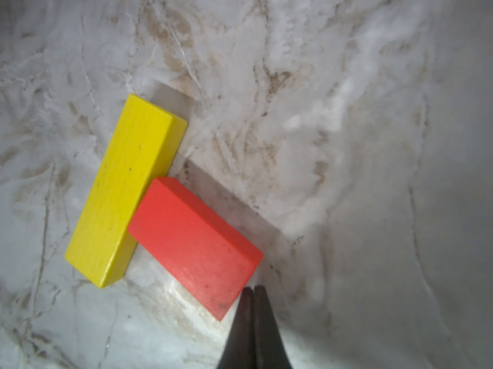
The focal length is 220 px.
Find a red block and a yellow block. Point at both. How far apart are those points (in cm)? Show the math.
Red block: at (208, 255), depth ≈ 9.2 cm
Yellow block: at (148, 134), depth ≈ 10.4 cm
Gap in the image plane ≈ 5.9 cm
Depth gap = 10.4 - 9.2 = 1.2 cm
Distance = sqrt(gap in the image plane^2 + depth gap^2) = sqrt(5.9^2 + 1.2^2) = 6.0 cm
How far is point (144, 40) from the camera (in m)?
0.12
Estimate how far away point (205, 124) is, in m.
0.11
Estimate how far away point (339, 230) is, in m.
0.10
